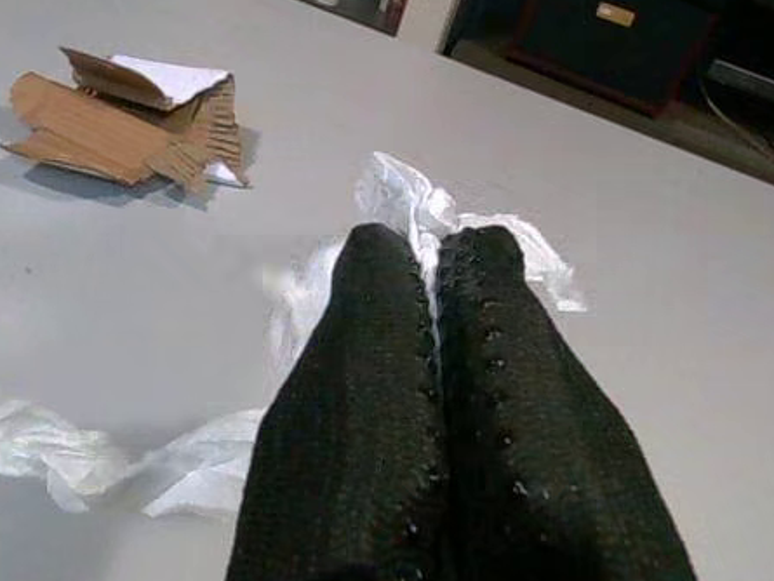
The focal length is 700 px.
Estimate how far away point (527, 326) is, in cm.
7.2
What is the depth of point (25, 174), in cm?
29.4
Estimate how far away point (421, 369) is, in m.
0.07
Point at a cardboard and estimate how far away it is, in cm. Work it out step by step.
Position in the image: (113, 127)
Opposite edges: (10, 103), (239, 138)
Size in the image = √((239 − 10)² + (138 − 103)²) = 232 px
Real size ≈ 10.1 cm
Depth = focal length × real size / size in the image = 700 × 10.1 / 232 = 30.5 cm
